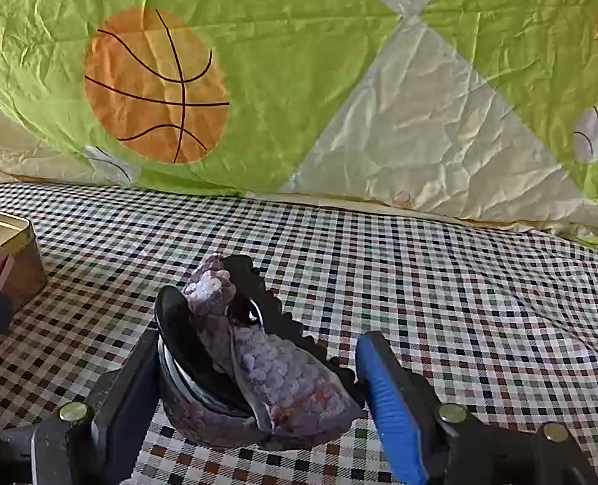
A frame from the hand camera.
- Pixel (x=523, y=11) — depth?
- approximately 10.9 inches
- Roughly how much farther back than pixel (x=252, y=414) is pixel (x=158, y=198)?
- approximately 12.2 inches
- What's the camera depth reading for pixel (x=394, y=55)?
- approximately 12.2 inches
- Now find how far pixel (x=188, y=233) is from pixel (x=131, y=385).
- approximately 10.4 inches
- does the camera sit more than 5.9 inches from pixel (x=131, y=385)
- no
